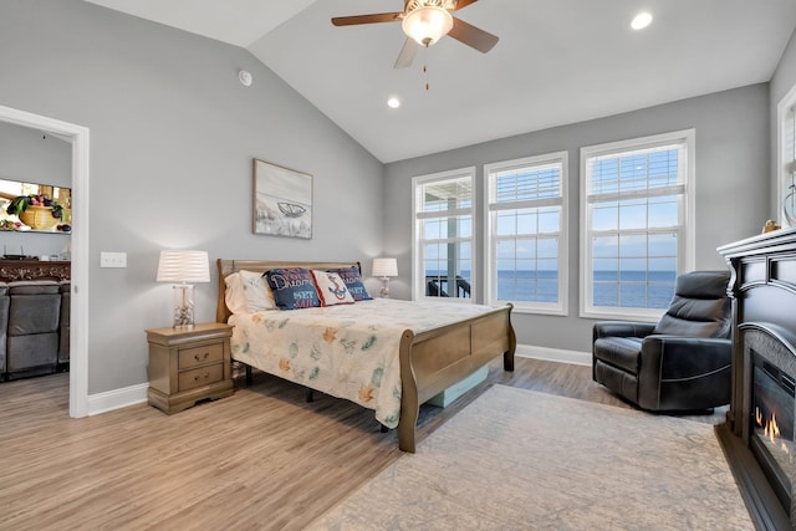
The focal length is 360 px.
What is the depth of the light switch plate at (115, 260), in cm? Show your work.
Edges: (100, 260), (127, 260)
Physical span: about 22.2 cm
Span in the image = 127 - 100 = 27 px
Depth = focal length * physical span / span in the image = 360 * 22.2 / 27 = 296.0 cm
